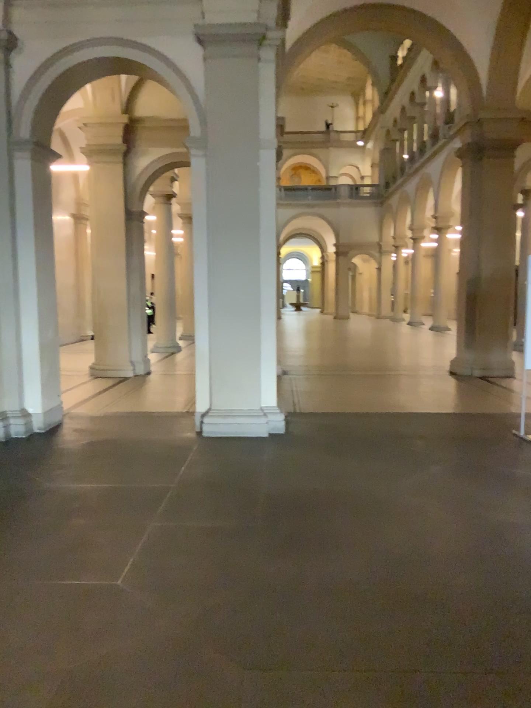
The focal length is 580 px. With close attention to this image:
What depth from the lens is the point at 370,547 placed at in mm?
3508

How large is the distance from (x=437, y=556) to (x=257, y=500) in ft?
4.61

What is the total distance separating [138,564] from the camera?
130 inches

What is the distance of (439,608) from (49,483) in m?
3.14

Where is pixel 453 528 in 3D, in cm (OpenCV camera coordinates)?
(122, 118, 379)

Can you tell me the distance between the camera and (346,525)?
384 centimetres

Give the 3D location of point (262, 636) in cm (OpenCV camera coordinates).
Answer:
(-1, 130, 262)

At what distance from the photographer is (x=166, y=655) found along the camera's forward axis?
248cm

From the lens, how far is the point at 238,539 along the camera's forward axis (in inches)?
143

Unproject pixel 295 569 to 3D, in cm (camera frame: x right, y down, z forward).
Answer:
(17, 124, 323)

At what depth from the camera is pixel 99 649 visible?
252cm

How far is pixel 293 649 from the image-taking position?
252 cm

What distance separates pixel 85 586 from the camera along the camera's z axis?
3.06 meters

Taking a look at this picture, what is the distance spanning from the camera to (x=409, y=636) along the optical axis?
2.62 meters
